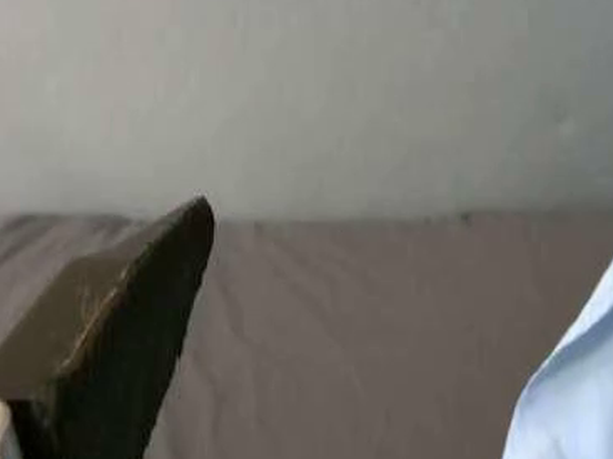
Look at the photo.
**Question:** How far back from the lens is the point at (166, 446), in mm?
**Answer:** approximately 474 millimeters

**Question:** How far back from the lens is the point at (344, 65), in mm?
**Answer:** approximately 567 millimeters

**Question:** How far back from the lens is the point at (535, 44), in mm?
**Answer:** approximately 470 millimeters

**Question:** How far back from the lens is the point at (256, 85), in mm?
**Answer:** approximately 627 millimeters

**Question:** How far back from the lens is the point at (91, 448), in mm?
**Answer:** approximately 83 millimeters

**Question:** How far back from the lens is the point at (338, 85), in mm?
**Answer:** approximately 580 millimeters

